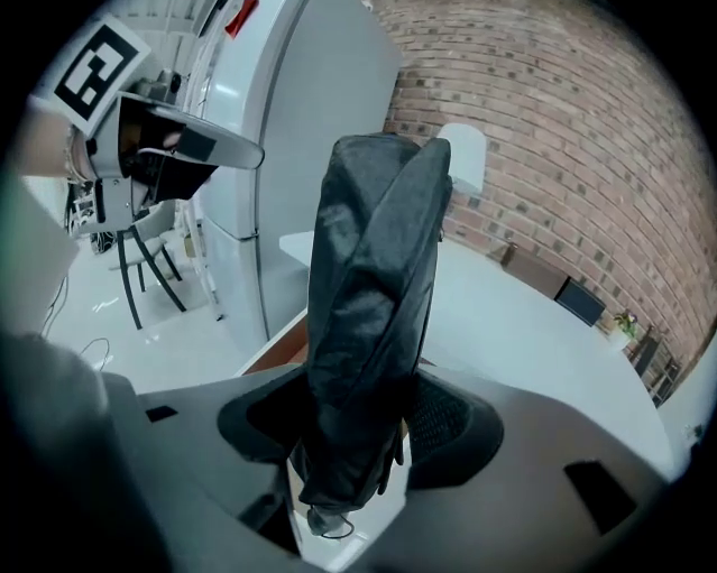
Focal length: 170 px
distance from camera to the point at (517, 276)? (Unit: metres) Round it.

0.39

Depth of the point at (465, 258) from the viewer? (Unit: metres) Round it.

0.41

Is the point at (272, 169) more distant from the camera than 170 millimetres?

Yes

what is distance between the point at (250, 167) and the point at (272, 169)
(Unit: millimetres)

272

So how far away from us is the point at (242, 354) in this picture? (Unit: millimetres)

729

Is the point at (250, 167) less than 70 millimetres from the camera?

No

